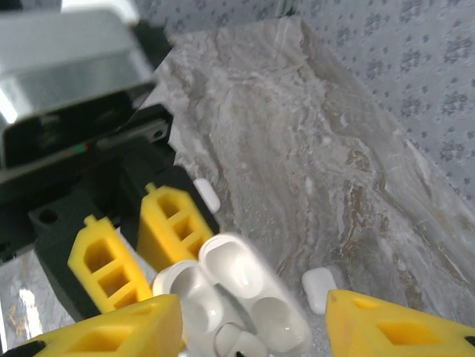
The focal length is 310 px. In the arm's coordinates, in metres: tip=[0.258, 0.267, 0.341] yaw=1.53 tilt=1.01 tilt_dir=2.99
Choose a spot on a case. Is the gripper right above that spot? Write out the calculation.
Case: pixel (257, 299)
Going straight down, the gripper lands at: (239, 322)
Offset right in the image ≈ 0.006 m
Offset up in the image ≈ 0.007 m
Image right, in the arm's axes = (cos(yaw), sin(yaw)) = (cos(1.53), sin(1.53)) = (0.041, 0.999)
Image up, in the arm's axes = (-sin(yaw), cos(yaw)) = (-0.999, 0.041)
Move = offset right × image right + offset up × image up = 0.006 × (0.041, 0.999) + 0.007 × (-0.999, 0.041) = (-0.007, 0.006) m
Goal = tip + move = (0.258, 0.267) + (-0.007, 0.006) = (0.251, 0.273) m
Length of the move = √((-0.007)² + 0.006²) = 0.009 m
Lined up (within 0.02 m)? 0.009 < 0.02, so yes
